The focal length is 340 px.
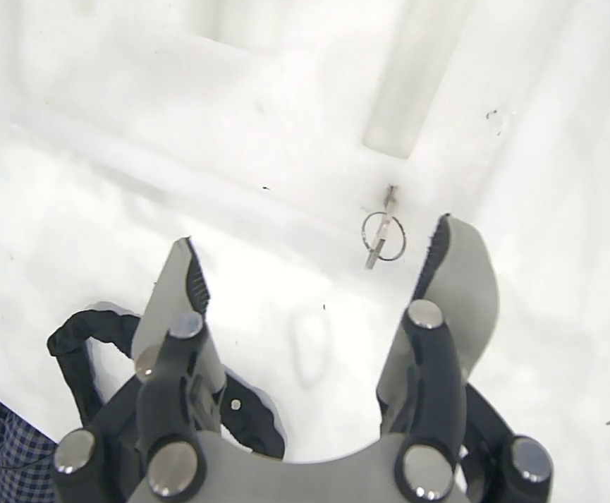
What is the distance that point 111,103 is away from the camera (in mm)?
186

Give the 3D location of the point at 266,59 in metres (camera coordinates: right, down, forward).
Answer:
(-0.019, -0.089, 0.152)

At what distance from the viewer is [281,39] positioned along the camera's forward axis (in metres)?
0.147

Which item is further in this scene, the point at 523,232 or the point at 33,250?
the point at 33,250

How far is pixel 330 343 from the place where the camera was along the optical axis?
0.228m

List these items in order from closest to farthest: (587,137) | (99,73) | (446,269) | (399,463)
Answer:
1. (399,463)
2. (446,269)
3. (587,137)
4. (99,73)

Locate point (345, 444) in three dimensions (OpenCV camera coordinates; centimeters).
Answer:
(2.8, 14.3, 25.3)

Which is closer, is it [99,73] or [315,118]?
[315,118]

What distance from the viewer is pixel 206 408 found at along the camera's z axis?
81 mm

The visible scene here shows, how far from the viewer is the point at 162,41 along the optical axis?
167mm

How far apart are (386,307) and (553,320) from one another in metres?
0.091

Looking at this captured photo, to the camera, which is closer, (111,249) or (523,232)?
(523,232)

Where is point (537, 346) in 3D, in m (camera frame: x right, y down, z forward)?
(0.128, 0.053, 0.183)

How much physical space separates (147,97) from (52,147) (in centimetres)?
13.2

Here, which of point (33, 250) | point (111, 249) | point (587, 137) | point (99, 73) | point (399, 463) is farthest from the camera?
point (33, 250)

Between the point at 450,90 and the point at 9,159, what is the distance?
13.33 inches

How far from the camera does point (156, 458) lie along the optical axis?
0.197 feet

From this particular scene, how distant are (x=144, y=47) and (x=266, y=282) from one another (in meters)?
0.152

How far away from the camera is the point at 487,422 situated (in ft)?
0.241

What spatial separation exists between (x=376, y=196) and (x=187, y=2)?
0.433 feet

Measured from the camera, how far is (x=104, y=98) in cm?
18.7

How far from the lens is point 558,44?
0.423ft

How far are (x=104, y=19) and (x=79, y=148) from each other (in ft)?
0.243
